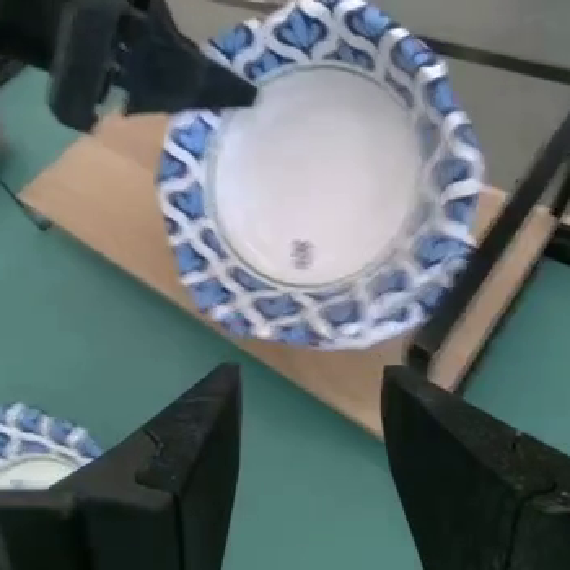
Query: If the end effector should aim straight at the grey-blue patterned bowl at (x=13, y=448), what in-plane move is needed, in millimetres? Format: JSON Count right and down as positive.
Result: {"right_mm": -190, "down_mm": 180}
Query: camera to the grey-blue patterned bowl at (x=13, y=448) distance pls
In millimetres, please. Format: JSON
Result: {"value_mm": 379}
